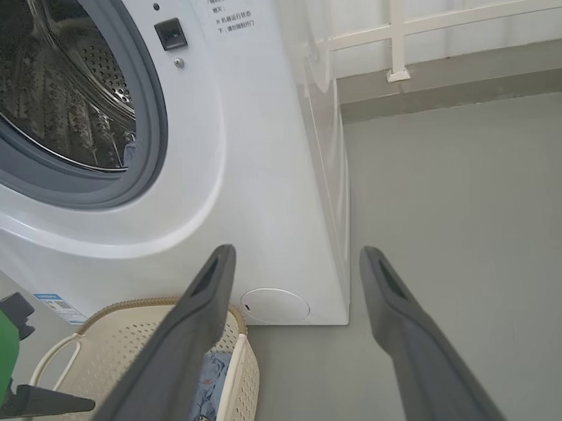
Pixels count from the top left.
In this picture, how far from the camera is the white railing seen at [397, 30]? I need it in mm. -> 795 millimetres.
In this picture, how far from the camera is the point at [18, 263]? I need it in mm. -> 490 millimetres.
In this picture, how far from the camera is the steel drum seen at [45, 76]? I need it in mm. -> 539 millimetres.
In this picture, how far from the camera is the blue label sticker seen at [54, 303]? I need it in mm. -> 565 millimetres.
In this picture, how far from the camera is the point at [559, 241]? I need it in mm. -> 490 millimetres.
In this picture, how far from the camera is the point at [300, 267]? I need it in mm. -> 389 millimetres.
